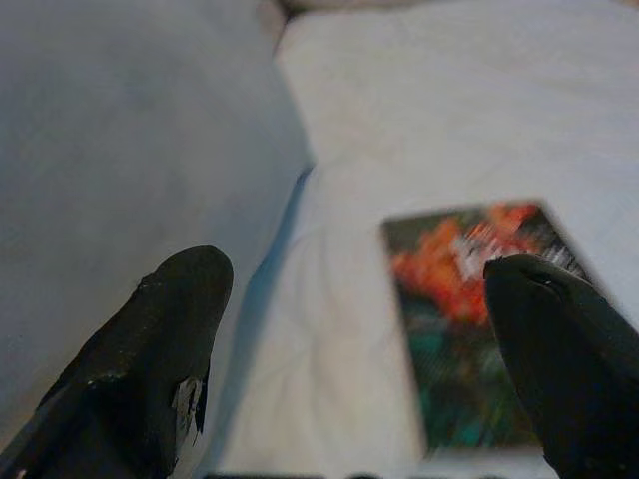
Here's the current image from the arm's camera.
Query: The surface at (226, 410) vs the surface at (551, 378): is the first one farther from the camera? Reply YES or NO.
Result: YES.
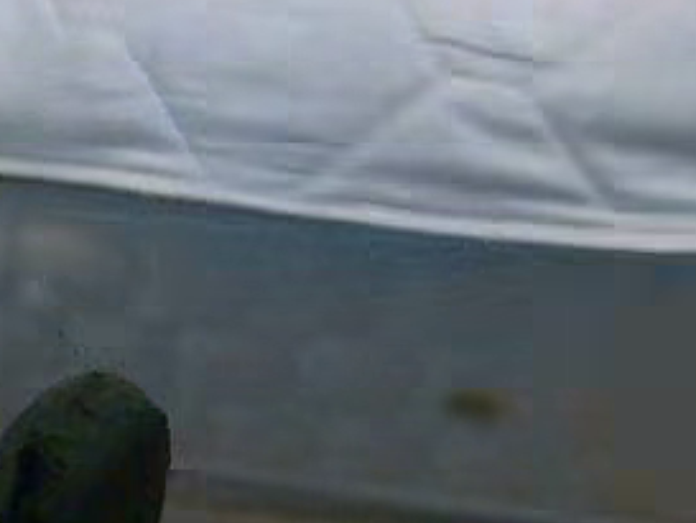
Query: The surface at (126, 65) vs the surface at (67, 389): is the first one farther from the camera? Reply YES or NO.
Result: YES.
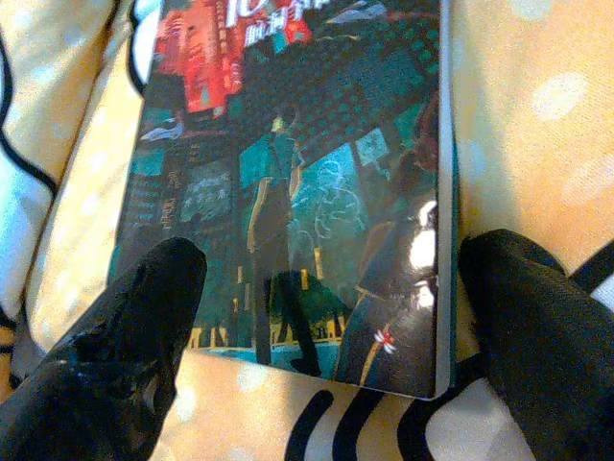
Query: The surface at (59, 178) vs the surface at (276, 284): is the first one farther from the camera? Reply YES or NO.
Result: YES.
